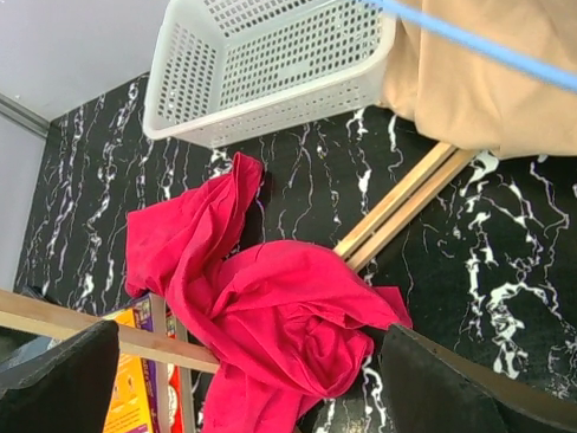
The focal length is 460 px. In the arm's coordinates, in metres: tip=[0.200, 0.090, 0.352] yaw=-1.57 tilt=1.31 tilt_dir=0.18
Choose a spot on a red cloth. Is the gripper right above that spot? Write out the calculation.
Red cloth: pixel (281, 309)
Spot straight below the gripper: (463, 414)
Error right in the picture ~ -0.144 m
Error up in the picture ~ 0.108 m
Picture right, in the arm's axes = (cos(yaw), sin(yaw)) = (cos(-1.57), sin(-1.57)) = (0.001, -1.000)
Picture up, in the arm's axes = (-sin(yaw), cos(yaw)) = (1.000, 0.001)
Move = error right * picture right + error up * picture up = -0.144 * (0.001, -1.000) + 0.108 * (1.000, 0.001) = (0.108, 0.144) m
Target = tip + move = (0.200, 0.090) + (0.108, 0.144) = (0.308, 0.234) m
Distance to move = sqrt(0.108**2 + 0.144**2) = 0.180 m
Lined up (within 0.02 m)? 0.180 >= 0.02, so no
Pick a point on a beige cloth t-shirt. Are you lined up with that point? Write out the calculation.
Beige cloth t-shirt: pixel (465, 99)
Spot straight below the gripper: (463, 414)
Error right in the picture ~ 0.062 m
Error up in the picture ~ 0.273 m
Picture right, in the arm's axes = (cos(yaw), sin(yaw)) = (cos(-1.57), sin(-1.57)) = (0.001, -1.000)
Picture up, in the arm's axes = (-sin(yaw), cos(yaw)) = (1.000, 0.001)
Move = error right * picture right + error up * picture up = 0.062 * (0.001, -1.000) + 0.273 * (1.000, 0.001) = (0.273, -0.062) m
Target = tip + move = (0.200, 0.090) + (0.273, -0.062) = (0.473, 0.028) m
Distance to move = sqrt(0.273**2 + (-0.062)**2) = 0.280 m
Lined up (within 0.02 m)? 0.280 >= 0.02, so no
